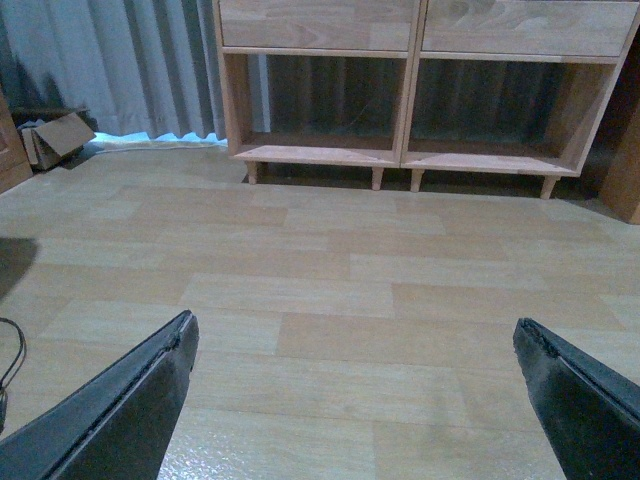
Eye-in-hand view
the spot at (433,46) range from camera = 1159 mm.
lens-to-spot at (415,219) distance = 1232 mm.
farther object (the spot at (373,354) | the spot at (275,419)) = The spot at (373,354).
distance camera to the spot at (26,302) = 885 mm.
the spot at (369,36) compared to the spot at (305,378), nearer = The spot at (305,378).
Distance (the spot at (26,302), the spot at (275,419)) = 648 mm.
